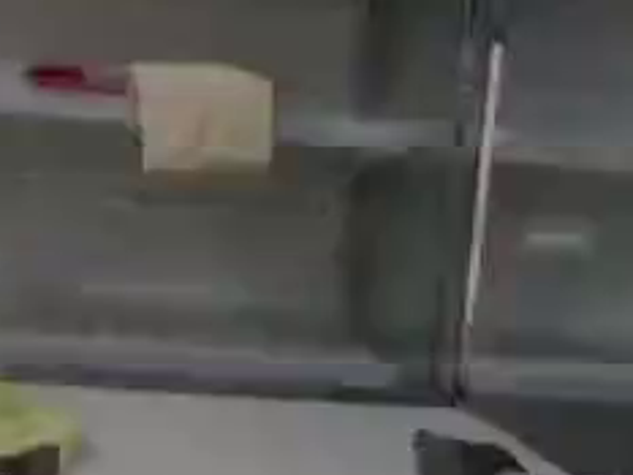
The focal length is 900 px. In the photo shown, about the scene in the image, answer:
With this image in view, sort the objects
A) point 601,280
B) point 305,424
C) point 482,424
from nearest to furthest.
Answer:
point 305,424 < point 482,424 < point 601,280

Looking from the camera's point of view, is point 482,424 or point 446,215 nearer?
point 482,424

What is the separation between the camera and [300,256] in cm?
172.5

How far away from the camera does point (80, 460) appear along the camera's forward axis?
57.9 centimetres

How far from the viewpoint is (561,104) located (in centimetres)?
164.3

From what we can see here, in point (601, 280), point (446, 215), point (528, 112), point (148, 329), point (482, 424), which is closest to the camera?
point (482, 424)

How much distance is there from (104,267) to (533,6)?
875mm

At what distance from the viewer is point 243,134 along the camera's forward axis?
1.325m

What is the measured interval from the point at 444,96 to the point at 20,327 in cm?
71.4

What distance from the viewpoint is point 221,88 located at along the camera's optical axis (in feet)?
4.330

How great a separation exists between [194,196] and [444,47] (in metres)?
0.562

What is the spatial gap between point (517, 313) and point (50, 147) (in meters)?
0.929

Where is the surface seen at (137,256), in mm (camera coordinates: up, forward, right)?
(-36, 1661, -337)

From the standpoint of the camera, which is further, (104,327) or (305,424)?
(104,327)

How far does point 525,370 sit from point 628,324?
51.0 cm

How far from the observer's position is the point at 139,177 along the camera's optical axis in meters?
1.652

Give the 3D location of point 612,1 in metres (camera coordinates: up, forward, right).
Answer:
(0.395, 1.585, 0.492)

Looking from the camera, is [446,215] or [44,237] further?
[44,237]

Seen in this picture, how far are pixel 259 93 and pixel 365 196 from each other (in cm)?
40.6

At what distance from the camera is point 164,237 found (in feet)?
5.476

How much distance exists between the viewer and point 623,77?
1.691 m

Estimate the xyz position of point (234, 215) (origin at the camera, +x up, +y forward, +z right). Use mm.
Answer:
(40, 1694, -157)

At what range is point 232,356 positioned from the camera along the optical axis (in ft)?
4.395
